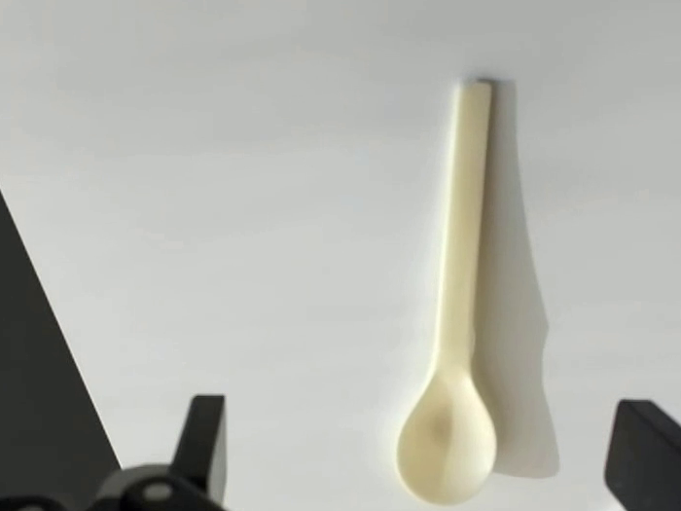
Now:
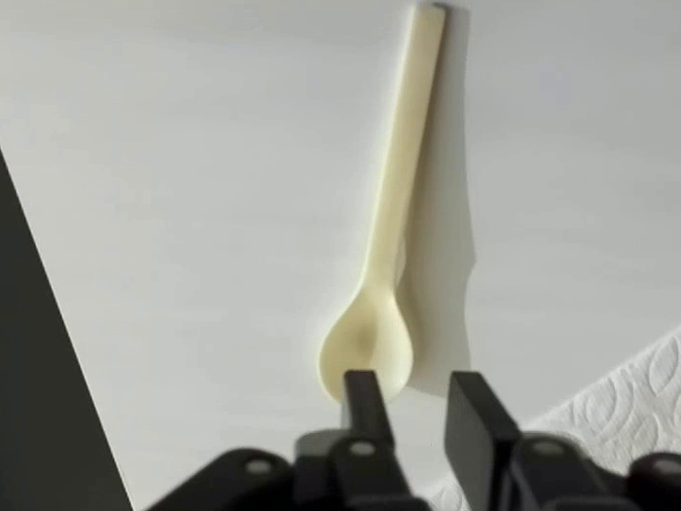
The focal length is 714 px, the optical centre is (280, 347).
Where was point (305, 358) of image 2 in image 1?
[381, 456]
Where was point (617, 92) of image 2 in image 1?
[673, 141]
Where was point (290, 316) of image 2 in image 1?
[359, 414]
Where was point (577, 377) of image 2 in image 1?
hidden
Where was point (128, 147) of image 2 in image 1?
[177, 263]
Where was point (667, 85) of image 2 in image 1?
out of view
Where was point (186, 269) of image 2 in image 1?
[244, 379]
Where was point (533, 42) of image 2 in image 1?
[582, 104]
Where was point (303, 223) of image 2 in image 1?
[364, 315]
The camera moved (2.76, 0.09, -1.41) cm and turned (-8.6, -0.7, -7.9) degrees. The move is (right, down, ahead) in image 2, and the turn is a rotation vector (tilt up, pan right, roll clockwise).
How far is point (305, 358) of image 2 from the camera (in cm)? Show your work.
Same point in image 1: (381, 456)
Lens distortion: small
Without the rotation = (381, 456) rotated by (8.6, 0.7, 7.9) degrees = (380, 362)
Parallax in x = 380 - 305 = 75 px
Pixels from centre = 380 - 280 = 100 px
Depth = (focal length * move right - pixels from centre * move ahead) / parallax = (714 * 2.76 - 100 * (-1.41)) / 75 = (1970.64 - (-141)) / 75 = 2111.64 / 75 = 28.2 cm
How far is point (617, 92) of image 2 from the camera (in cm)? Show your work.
Same point in image 1: (673, 141)
Lens distortion: small
Without the rotation = (673, 141) rotated by (8.6, 0.7, 7.9) degrees = (739, 79)
Parallax in x = 739 - 617 = 122 px
Pixels from centre = 739 - 280 = 459 px
Depth = (focal length * move right - pixels from centre * move ahead) / parallax = (714 * 2.76 - 459 * (-1.41)) / 122 = (1970.64 - (-647.19)) / 122 = 2617.83 / 122 = 21.5 cm
